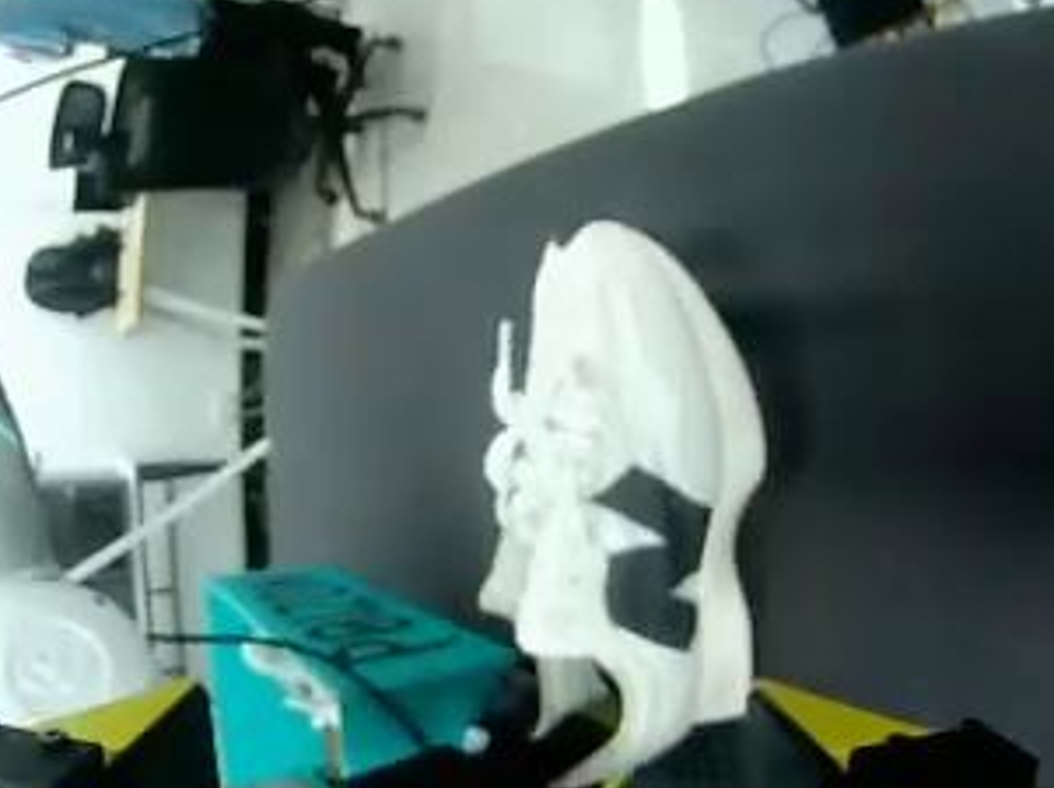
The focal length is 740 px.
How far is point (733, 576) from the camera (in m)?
0.375
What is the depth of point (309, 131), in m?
2.225
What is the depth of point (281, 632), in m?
0.612
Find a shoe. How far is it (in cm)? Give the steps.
Position in the image: (632, 446)
Endpoints: (498, 506), (744, 506)
Apparent size = 744 − 498 = 246 px
Physical size ≈ 12.1 cm
Depth = focal length × physical size ÷ apparent size = 740 × 12.1 ÷ 246 = 36.4 cm
